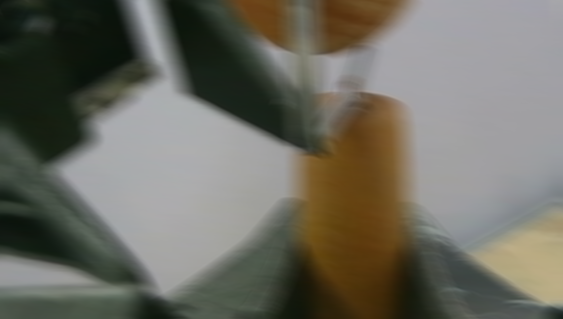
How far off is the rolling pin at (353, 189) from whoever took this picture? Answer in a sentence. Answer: Relative to the camera, the rolling pin at (353, 189) sits at a depth of 9.8 centimetres.
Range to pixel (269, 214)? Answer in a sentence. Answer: Relative to the camera, pixel (269, 214) sits at a depth of 67.7 centimetres.
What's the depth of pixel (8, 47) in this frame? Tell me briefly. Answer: The depth of pixel (8, 47) is 19.4 centimetres.
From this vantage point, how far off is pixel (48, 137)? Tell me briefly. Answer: The picture puts pixel (48, 137) at a depth of 21.4 centimetres.
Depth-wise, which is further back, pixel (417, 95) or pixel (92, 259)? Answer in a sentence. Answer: Ranking pixel (417, 95) and pixel (92, 259) by depth, the farther comes out as pixel (417, 95).
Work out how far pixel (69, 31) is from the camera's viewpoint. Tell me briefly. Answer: Pixel (69, 31) sits 20.9 centimetres from the camera.
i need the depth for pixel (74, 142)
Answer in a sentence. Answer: Seen from the camera, pixel (74, 142) lies at a depth of 22.3 centimetres.
